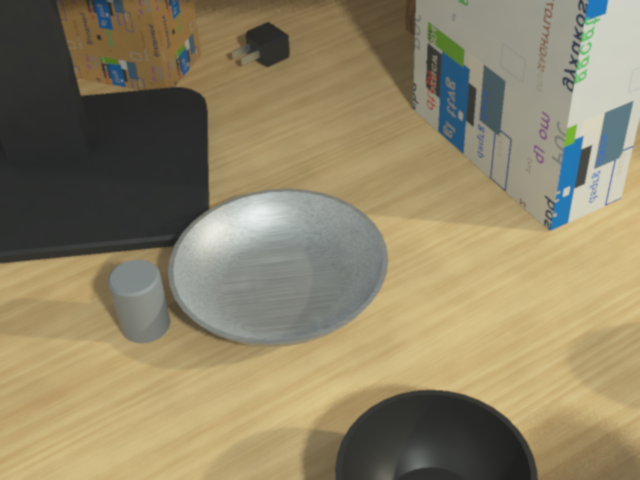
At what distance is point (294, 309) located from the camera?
559 mm

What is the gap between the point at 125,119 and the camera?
2.279ft

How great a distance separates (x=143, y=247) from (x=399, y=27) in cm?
31.3

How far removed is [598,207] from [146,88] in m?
0.348

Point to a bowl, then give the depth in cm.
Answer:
(278, 267), 58.5 cm

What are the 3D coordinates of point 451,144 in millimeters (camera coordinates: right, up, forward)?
(93, 67, 672)

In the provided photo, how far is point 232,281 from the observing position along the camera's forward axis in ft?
1.897

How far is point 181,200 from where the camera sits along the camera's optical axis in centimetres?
62.6

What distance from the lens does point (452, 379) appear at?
52.2 cm

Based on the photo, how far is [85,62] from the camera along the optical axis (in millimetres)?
739

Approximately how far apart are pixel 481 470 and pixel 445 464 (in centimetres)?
1.9

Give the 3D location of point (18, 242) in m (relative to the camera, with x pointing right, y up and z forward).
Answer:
(-0.191, -0.002, 0.603)

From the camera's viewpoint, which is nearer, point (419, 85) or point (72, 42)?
point (419, 85)

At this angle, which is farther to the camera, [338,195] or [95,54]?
[95,54]

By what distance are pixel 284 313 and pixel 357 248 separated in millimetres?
62

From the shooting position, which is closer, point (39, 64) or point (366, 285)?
point (366, 285)

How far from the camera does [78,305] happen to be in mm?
575

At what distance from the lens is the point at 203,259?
58.1cm
